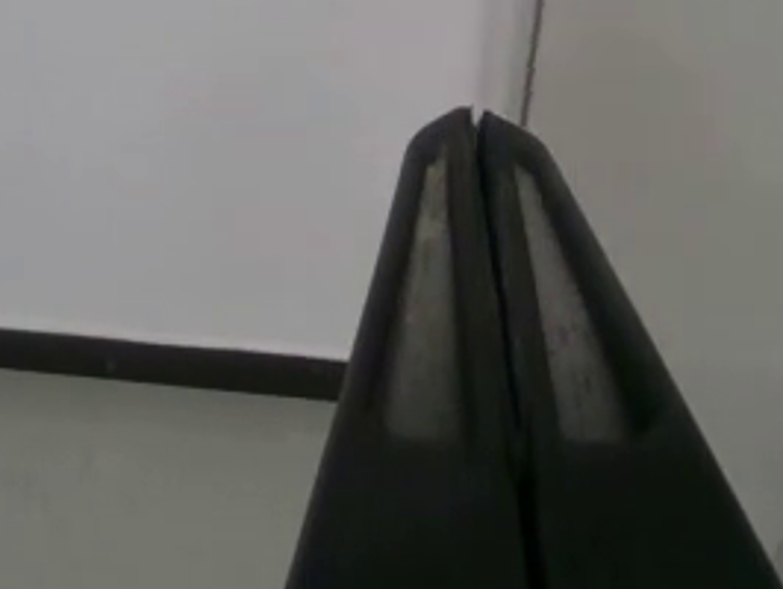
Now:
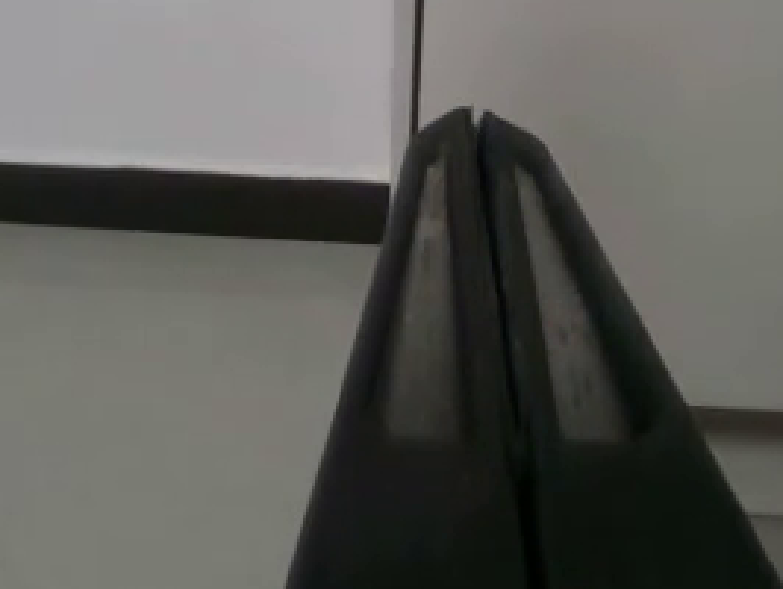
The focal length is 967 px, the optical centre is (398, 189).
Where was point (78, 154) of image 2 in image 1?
[197, 338]
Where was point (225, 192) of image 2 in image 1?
[313, 370]
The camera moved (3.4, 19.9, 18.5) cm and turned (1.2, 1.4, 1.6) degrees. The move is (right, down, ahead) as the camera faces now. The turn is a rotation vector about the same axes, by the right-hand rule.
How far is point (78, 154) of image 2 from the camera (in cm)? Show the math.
In image 1: (197, 338)
Lens distortion: small
Without the rotation = (197, 338) rotated by (-1.2, -1.4, -1.6) degrees = (176, 366)
Parallax in y = 366 - 154 = 212 px
Pixels from centre = 366 - 189 = 177 px
Depth = (focal length × move down - pixels from centre × move ahead) / parallax = (967 × 19.9 - 177 × 18.5) / 212 = (19243.3 - 3274.5) / 212 = 15968.8 / 212 = 75.3 cm
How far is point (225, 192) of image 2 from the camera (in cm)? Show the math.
In image 1: (313, 370)
Lens distortion: small
Without the rotation = (313, 370) rotated by (-1.2, -1.4, -1.6) degrees = (294, 394)
Parallax in y = 394 - 192 = 202 px
Pixels from centre = 394 - 189 = 205 px
Depth = (focal length × move down - pixels from centre × move ahead) / parallax = (967 × 19.9 - 205 × 18.5) / 202 = (19243.3 - 3792.5) / 202 = 15450.8 / 202 = 76.5 cm
